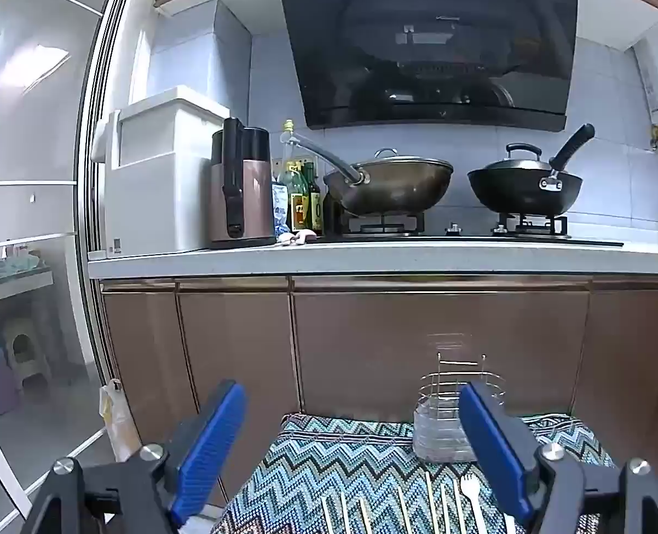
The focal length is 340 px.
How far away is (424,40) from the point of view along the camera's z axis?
72.5 cm

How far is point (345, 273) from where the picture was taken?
575 mm

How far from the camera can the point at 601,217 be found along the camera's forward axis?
0.93 meters

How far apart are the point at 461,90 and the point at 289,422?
1032mm

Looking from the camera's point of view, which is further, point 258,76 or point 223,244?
point 258,76

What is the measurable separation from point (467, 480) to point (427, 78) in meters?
1.02

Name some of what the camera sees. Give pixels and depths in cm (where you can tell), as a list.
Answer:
- zigzag-patterned cloth [291,525]: 34.4 cm
- glass sliding door [17,251]
- white counter [411,254]: 54.1 cm
- white fork [477,520]: 31.5 cm

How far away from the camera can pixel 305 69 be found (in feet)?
3.00

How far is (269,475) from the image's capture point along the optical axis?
449 millimetres

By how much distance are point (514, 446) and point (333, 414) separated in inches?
23.89

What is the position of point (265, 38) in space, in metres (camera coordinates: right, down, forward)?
(-0.270, -0.922, 1.107)

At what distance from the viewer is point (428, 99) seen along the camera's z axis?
37.12 inches

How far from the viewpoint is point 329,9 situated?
0.73m

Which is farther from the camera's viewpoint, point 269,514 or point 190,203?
point 190,203

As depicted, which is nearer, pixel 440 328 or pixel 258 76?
pixel 440 328

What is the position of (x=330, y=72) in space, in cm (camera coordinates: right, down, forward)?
(-0.5, -60.0, 91.3)

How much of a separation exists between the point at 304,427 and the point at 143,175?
0.63 meters

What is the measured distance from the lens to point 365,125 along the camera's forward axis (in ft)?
3.56
